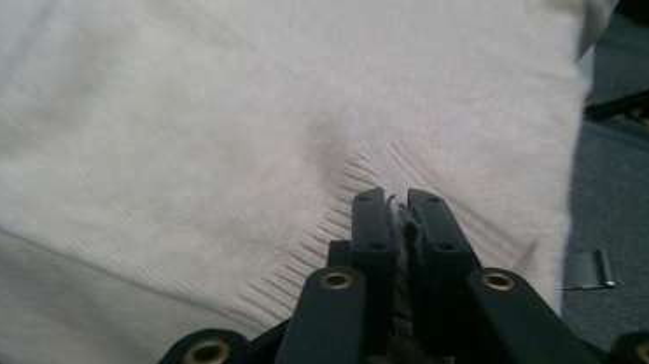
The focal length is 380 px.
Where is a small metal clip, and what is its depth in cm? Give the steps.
Location: (593, 268)
Endpoints: (585, 252), (589, 289)
Size in pixels = √((589 - 585)² + (289 - 252)²) = 37 px
Actual size ≈ 1.9 cm
Depth = focal length · actual size / size in pixels = 380 · 1.9 / 37 = 19.5 cm
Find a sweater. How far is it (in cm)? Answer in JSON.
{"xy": [380, 175], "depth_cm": 12.5}
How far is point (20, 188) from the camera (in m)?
0.131
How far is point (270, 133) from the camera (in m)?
0.153
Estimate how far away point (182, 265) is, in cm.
12.1
